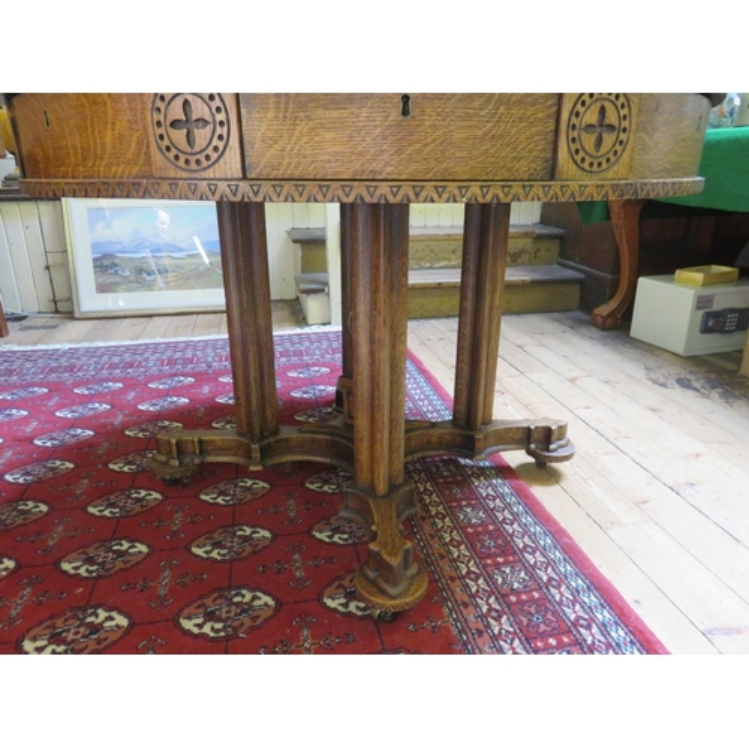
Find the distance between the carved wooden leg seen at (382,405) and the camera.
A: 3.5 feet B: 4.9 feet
B
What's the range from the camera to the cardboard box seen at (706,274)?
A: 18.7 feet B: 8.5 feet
B
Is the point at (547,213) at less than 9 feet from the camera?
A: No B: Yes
A
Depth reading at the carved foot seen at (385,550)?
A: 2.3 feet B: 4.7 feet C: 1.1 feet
B
